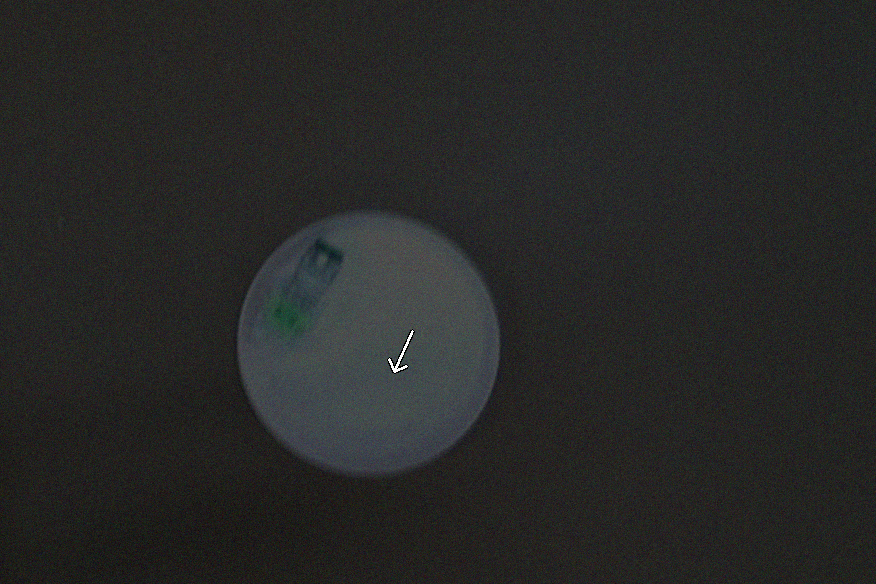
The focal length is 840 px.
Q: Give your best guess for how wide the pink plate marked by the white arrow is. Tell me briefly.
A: In reality, the pink plate marked by the white arrow is 18.5 centimetres wide.
